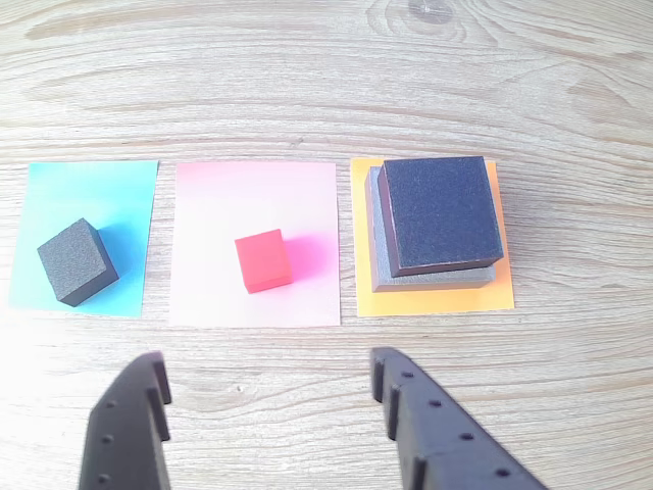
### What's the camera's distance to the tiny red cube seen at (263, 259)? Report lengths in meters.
0.293 meters

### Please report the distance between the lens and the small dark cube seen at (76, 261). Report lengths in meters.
0.297 meters

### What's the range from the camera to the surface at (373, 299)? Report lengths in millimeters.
313 millimeters

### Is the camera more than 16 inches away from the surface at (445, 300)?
No

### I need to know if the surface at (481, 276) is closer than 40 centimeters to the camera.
Yes

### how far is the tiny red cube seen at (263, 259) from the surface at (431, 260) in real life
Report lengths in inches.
5.2 inches

